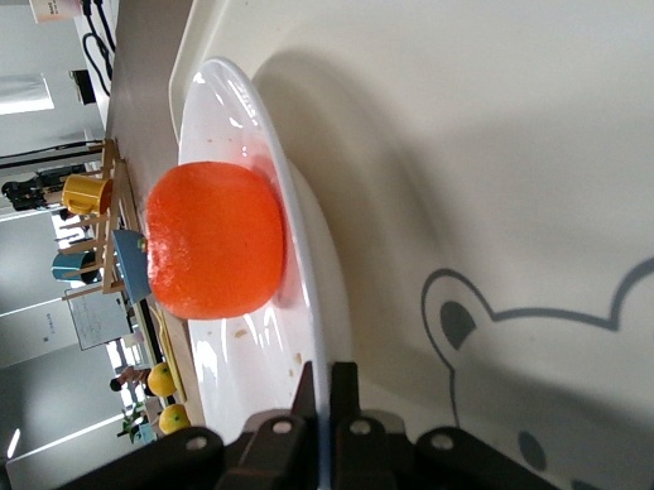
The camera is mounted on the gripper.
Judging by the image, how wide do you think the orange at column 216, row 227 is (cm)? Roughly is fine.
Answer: 6 centimeters or so.
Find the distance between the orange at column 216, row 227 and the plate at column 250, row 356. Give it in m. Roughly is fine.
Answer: About 0.11 meters, straight-line.
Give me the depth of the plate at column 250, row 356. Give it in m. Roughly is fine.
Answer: About 0.29 meters from the camera.
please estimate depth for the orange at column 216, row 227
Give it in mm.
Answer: Somewhere near 206 millimeters.
